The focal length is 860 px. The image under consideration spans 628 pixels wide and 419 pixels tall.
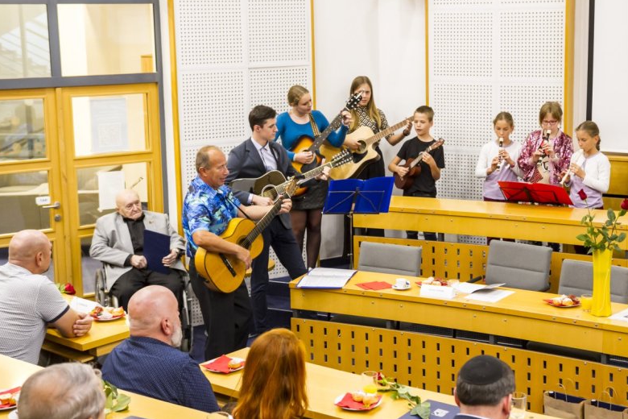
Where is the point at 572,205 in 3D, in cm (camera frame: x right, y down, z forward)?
(234, -3, 781)

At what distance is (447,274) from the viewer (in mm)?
7814

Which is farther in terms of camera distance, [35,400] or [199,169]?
[199,169]

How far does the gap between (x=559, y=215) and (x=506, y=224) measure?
1.52 ft

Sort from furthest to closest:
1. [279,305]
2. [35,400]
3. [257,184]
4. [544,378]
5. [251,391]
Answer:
1. [279,305]
2. [257,184]
3. [544,378]
4. [251,391]
5. [35,400]

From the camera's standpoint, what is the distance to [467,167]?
9.70m

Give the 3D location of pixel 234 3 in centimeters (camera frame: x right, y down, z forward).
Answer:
(-81, -210, 878)

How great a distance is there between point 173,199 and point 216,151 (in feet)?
9.11

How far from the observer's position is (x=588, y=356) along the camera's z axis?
230 inches

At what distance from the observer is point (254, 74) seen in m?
8.99

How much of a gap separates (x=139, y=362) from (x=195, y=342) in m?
3.82

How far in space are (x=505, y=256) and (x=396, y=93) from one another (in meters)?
3.54

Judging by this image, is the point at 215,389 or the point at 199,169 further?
the point at 199,169

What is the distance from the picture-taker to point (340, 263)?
397 inches

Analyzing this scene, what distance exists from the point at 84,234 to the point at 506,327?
416cm

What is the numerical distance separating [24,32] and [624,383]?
18.7ft

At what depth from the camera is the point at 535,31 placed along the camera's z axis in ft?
29.8

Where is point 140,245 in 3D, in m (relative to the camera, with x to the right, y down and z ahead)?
(-1.58, 0.33, 7.82)

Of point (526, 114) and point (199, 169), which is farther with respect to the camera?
point (526, 114)

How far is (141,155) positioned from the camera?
27.6 feet

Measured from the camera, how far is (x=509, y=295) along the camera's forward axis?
6.23 metres

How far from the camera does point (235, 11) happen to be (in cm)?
879

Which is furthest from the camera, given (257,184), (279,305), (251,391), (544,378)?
(279,305)
